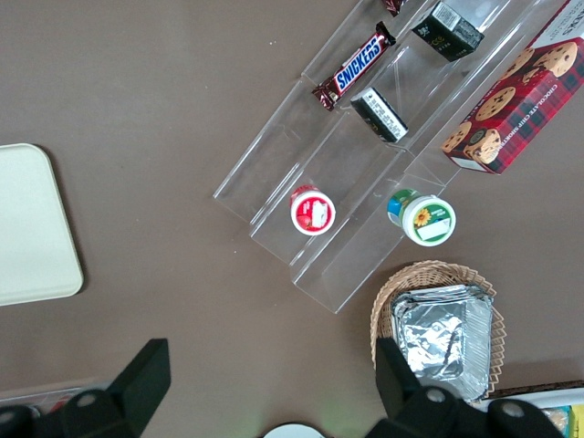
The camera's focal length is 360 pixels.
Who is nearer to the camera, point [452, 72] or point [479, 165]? point [479, 165]
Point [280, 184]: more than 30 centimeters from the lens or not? yes
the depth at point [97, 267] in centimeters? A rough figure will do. roughly 61 centimeters
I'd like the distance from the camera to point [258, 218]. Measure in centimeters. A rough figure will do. roughly 60 centimeters
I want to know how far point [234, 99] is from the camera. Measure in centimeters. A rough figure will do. roughly 56 centimeters
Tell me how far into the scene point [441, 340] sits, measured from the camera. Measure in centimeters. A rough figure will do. roughly 62 centimeters
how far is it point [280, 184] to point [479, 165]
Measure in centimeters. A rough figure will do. roughly 31 centimeters
